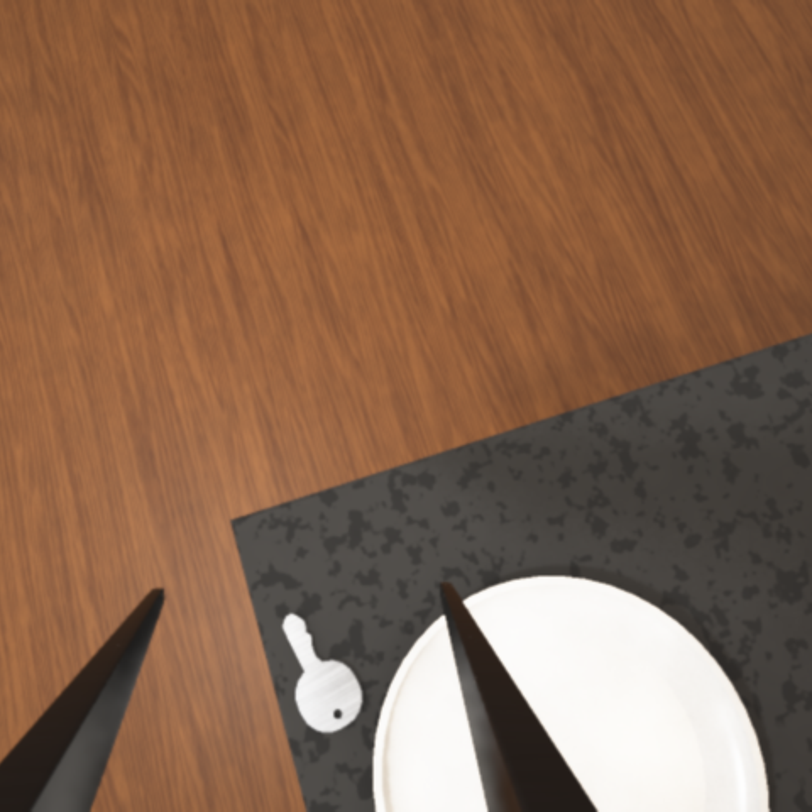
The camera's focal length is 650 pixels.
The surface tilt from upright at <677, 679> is 75°.
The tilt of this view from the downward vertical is 15°.
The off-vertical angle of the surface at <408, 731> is 73°.
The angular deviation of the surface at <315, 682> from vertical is 90°.
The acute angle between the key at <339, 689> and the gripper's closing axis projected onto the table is 62°.
